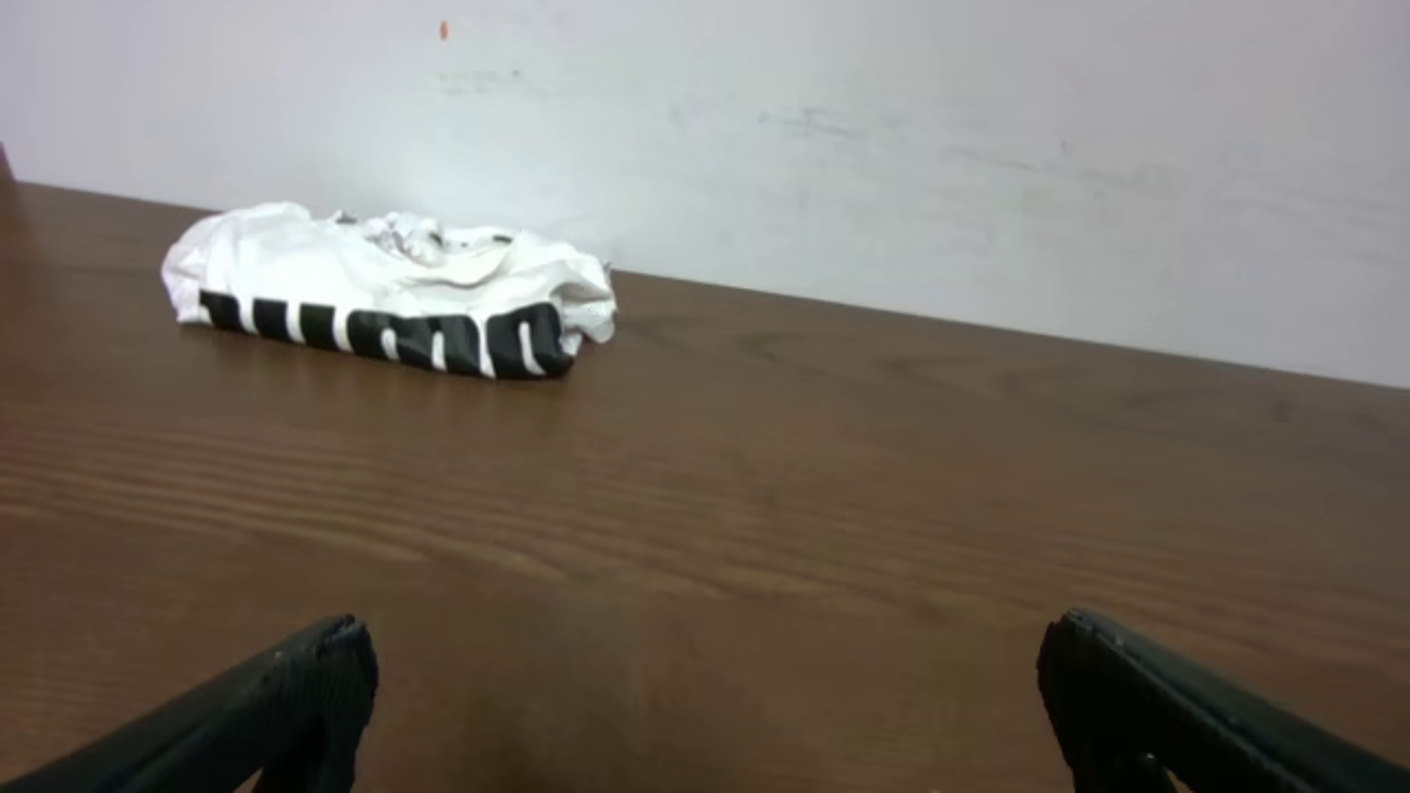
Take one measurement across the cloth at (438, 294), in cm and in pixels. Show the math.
Real size ≈ 29.4 cm
Edges: (170, 252), (612, 322)
Size in the image = √((612 - 170)² + (322 - 252)²) = 448 px
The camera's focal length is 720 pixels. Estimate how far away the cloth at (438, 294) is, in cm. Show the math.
Distance = focal length × real size / size in the image = 720 × 29.4 / 448 = 47.2 cm
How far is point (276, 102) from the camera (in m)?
0.554
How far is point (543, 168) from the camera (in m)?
0.575
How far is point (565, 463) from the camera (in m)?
0.389
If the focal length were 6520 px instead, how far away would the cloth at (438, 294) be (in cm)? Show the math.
Distance = focal length × real size / size in the image = 6520 × 29.4 / 448 = 427.9 cm
